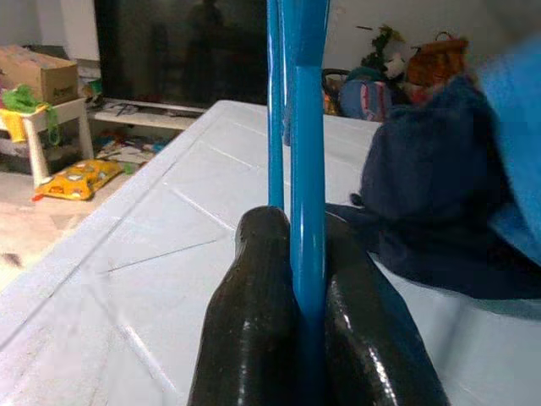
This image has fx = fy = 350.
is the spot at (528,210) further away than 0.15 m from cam yes
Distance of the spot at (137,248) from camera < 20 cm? no
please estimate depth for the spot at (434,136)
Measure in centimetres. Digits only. 22.2
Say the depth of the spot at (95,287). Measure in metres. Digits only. 0.221
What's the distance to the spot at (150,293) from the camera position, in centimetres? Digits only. 22.1
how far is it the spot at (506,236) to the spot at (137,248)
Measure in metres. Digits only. 0.253
